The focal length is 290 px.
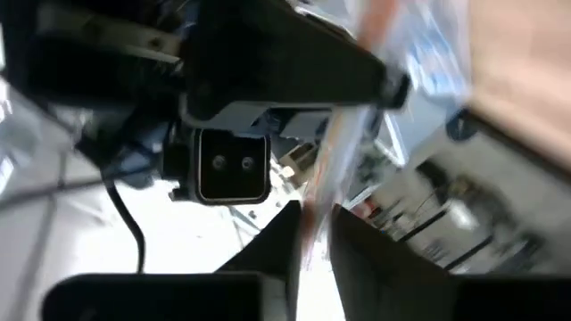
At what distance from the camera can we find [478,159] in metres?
2.33

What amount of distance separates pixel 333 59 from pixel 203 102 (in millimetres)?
51

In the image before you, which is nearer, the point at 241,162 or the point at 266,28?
the point at 266,28

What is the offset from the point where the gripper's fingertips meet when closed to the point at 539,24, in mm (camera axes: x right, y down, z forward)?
(233, -153, 167)

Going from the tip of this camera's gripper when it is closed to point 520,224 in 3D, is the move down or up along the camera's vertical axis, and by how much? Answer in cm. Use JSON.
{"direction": "down", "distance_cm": 49.7}

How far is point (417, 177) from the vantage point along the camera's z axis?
3528 mm

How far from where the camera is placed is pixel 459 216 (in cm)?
303.3

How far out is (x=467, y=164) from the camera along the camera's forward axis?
8.432 feet

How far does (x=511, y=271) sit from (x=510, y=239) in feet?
1.15

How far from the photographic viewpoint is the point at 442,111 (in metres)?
0.46

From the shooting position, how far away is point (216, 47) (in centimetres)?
10.3

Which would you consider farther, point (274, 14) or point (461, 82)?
point (461, 82)

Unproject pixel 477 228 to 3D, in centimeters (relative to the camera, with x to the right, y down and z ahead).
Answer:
(194.9, 67.4, 294.1)

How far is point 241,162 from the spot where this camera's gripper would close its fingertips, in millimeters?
80

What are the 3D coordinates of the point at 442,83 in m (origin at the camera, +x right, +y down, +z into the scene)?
(0.234, -0.120, 0.433)

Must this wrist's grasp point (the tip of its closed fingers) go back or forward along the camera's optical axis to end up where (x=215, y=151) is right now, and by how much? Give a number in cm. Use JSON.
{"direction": "forward", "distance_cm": 5.8}

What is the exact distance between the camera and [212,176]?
16.6cm

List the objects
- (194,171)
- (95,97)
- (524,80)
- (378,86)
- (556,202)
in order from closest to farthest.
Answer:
(378,86) < (95,97) < (194,171) < (524,80) < (556,202)

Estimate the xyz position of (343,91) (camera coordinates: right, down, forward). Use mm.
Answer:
(17, -22, 88)

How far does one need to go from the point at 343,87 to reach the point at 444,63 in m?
0.41

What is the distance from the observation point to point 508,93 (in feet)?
1.21

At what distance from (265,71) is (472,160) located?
9.218 feet

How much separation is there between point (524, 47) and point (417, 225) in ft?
11.11

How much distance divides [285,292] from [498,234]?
3512 mm

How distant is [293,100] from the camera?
9.5cm

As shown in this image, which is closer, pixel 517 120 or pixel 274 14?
pixel 274 14

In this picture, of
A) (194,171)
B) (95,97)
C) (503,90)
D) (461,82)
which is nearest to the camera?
(95,97)
